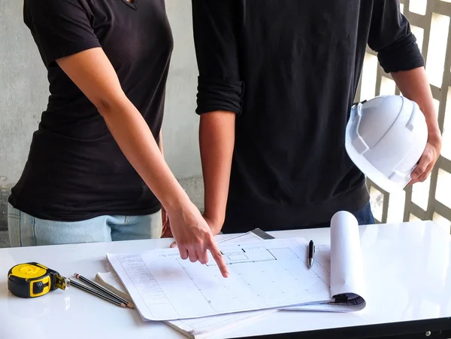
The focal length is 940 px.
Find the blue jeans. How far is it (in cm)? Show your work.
Position in the image: (80, 230)
Endpoints: (9, 230), (161, 227)
Apparent size = √((161 - 9)² + (230 - 227)²) = 152 px
Physical size ≈ 37.8 cm
Distance = focal length · physical size / apparent size = 940 · 37.8 / 152 = 233.8 cm
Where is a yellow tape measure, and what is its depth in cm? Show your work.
Position in the image: (34, 280)
Endpoints: (7, 279), (68, 281)
Apparent size = √((68 - 7)² + (281 - 279)²) = 61 px
Physical size ≈ 12.6 cm
Distance = focal length · physical size / apparent size = 940 · 12.6 / 61 = 194.2 cm
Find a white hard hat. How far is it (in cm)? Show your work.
Position in the image: (386, 139)
Endpoints: (385, 96), (387, 191)
Apparent size = √((387 - 385)² + (191 - 96)²) = 95 px
Physical size ≈ 21.3 cm
Distance = focal length · physical size / apparent size = 940 · 21.3 / 95 = 210.8 cm
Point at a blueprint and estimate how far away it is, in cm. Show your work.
Position in the image: (215, 291)
Endpoints: (123, 284), (329, 275)
Apparent size = √((329 - 123)² + (284 - 275)²) = 206 px
Physical size ≈ 44.0 cm
Distance = focal length · physical size / apparent size = 940 · 44.0 / 206 = 200.8 cm
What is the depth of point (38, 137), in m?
2.341
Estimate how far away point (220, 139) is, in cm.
227.2
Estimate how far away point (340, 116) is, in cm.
234.3
